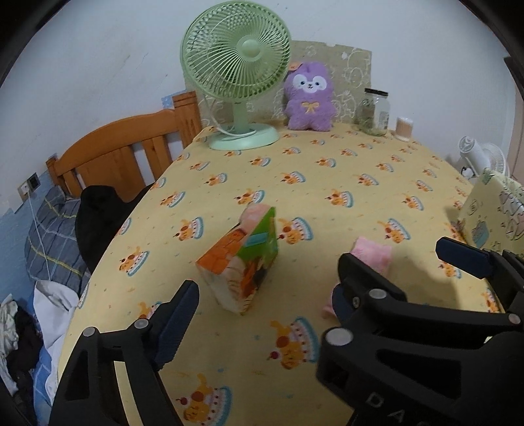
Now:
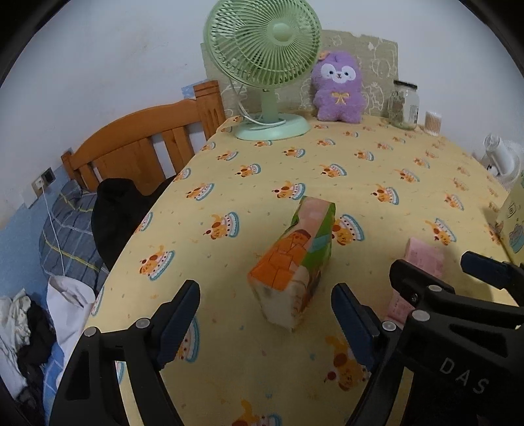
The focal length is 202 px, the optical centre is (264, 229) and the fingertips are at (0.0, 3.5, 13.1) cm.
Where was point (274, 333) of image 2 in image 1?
[225, 316]
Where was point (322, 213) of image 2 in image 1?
[260, 215]
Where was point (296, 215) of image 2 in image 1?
[241, 217]
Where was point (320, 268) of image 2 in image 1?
[262, 262]
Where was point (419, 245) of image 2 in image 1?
[366, 243]
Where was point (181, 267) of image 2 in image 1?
[154, 264]
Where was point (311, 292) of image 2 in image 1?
[256, 281]
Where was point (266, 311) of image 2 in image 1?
[217, 297]
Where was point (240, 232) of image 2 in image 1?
[204, 234]
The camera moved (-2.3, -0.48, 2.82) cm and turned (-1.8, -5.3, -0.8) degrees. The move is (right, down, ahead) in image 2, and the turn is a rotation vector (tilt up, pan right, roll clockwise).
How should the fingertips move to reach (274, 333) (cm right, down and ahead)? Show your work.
Match in image 1: (225, 316)
Lens distortion: too large to triangulate
Estimated depth ~ 11.9 cm
Right of the camera ~ 0.6 cm
Down from the camera ~ 6.7 cm
Offset = (right, down, depth) - fingertips = (0.6, 6.7, 11.9) - (0.0, 3.5, 13.1) = (0.6, 3.2, -1.2) cm
Between the fingers? no
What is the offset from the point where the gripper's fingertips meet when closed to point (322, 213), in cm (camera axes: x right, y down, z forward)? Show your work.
Match in image 1: (260, 215)
Lens distortion: small
With the camera's turn undone = (260, 215) rotated by (1.8, 5.3, 0.8) degrees = (279, 209)
Parallax in x = 279 - 322 = -43 px
Pixels from centre = 279 - 264 = 15 px
Depth = (focal length * move right - pixels from centre * move ahead) / parallax = (202 * (-2.3) - 15 * 2.82) / (-43) = (-464.6 - 42.3) / (-43) = -506.9 / (-43) = 11.8 cm
Right of the camera = (x - centre x) * depth / focal length = (322 - 264) * 11.8 / 202 = 3.4 cm
Down from the camera = (y - centre y) * depth / focal length = (213 - 229) * 11.8 / 202 = -0.9 cm
Offset = (right, down, depth) - fingertips = (3.4, -0.9, 11.8) - (0.0, 3.5, 13.1) = (3.4, -4.4, -1.3) cm
Between the fingers? no
